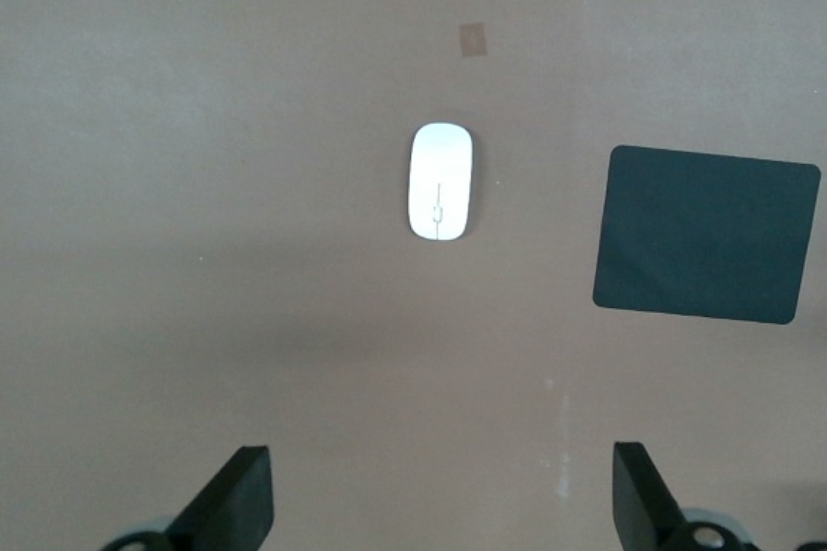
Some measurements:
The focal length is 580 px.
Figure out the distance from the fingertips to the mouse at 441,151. 0.412m
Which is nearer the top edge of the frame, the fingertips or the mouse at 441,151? the mouse at 441,151
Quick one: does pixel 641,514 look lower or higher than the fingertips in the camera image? lower
